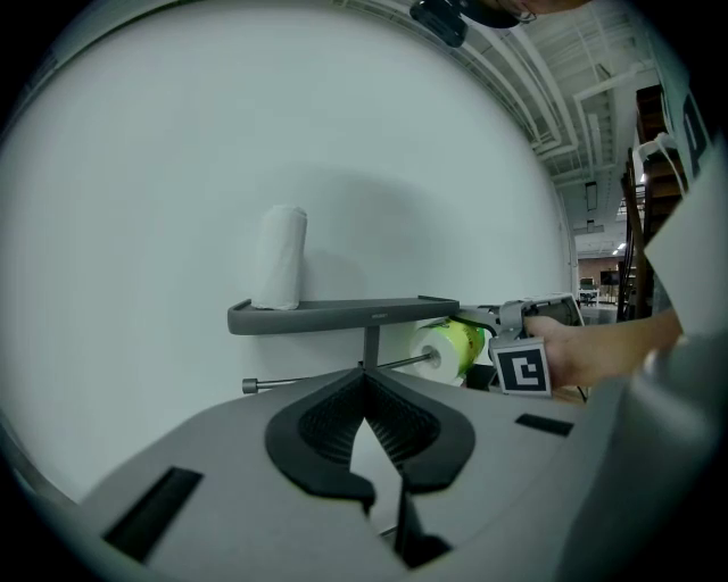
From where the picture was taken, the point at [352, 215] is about 25.5 cm away.
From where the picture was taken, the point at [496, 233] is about 42.0 cm away.
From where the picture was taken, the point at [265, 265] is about 15.6 cm away.
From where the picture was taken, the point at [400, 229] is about 29.2 cm away.
